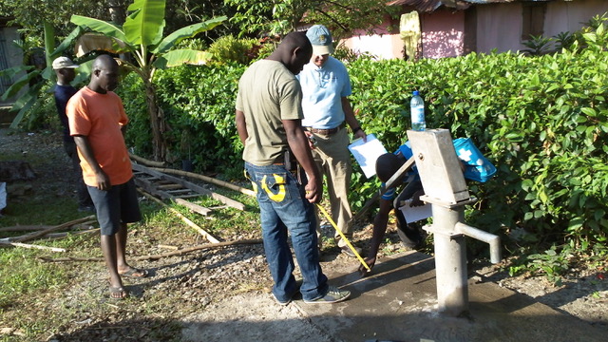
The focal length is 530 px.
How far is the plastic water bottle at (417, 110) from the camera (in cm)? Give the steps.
Edges: (415, 90), (419, 131)
Actual size ~ 36.3 cm
Size in pixels = sqrt((419 - 415)**2 + (131 - 90)**2) = 41 px
Depth = focal length * actual size / size in pixels = 530 * 36.3 / 41 = 469.2 cm
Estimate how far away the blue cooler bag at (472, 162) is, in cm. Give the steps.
Edges: (452, 140), (488, 180)
Actual size ~ 36.7 cm
Size in pixels = sqrt((488 - 452)**2 + (180 - 140)**2) = 54 px
Depth = focal length * actual size / size in pixels = 530 * 36.7 / 54 = 360.2 cm
